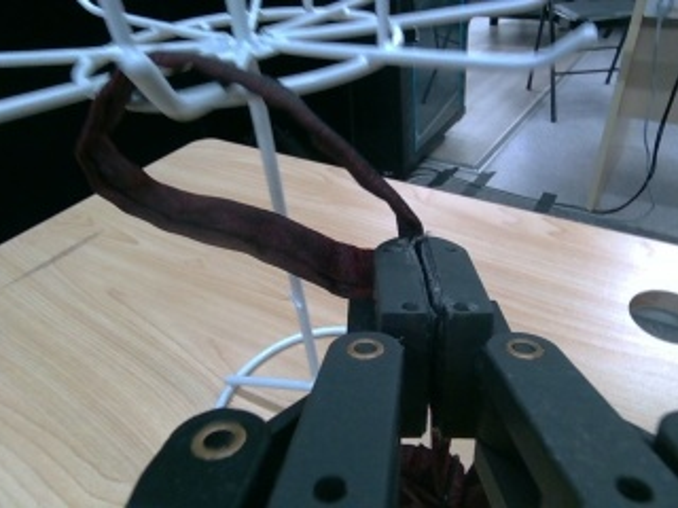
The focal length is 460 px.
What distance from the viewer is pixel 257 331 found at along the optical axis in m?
0.33

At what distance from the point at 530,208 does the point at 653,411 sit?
1366mm

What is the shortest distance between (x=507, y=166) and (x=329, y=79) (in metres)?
1.78

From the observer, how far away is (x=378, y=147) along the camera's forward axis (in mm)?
1608

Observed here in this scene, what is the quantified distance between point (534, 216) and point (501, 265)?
0.08 metres

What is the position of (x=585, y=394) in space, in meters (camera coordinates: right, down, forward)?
(0.033, 0.019, 0.059)

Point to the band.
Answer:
(240, 227)

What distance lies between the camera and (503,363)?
0.221 ft

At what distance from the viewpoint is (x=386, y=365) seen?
0.07 metres

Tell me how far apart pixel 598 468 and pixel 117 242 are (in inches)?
18.05

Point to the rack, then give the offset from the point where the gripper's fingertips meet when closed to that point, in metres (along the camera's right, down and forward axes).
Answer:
(251, 41), offset (-0.047, -0.074, 0.038)

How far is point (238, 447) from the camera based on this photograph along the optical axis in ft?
0.18

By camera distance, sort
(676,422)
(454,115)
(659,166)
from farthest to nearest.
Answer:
(454,115)
(659,166)
(676,422)

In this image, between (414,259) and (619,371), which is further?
(619,371)

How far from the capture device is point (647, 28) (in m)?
1.09

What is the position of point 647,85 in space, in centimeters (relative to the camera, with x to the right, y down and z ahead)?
(83.0, -45.5, 116.2)

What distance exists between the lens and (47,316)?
374 mm

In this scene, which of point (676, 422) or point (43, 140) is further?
point (43, 140)

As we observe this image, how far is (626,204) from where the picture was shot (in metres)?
1.47
